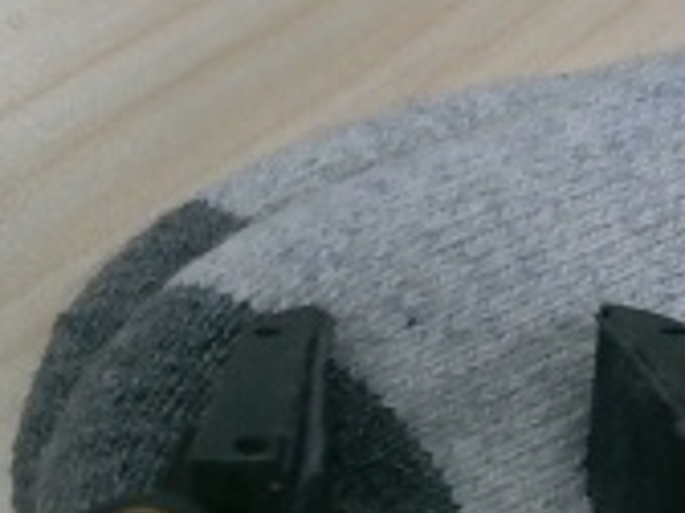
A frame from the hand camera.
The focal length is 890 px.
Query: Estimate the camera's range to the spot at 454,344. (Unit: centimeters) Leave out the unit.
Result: 11.3
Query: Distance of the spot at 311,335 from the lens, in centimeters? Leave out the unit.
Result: 9.7
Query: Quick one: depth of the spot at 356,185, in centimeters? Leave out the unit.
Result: 12.8
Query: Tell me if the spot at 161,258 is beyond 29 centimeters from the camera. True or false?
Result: false
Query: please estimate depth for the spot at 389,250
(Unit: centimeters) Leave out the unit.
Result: 11.8
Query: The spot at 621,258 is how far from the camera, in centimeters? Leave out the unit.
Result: 12.2
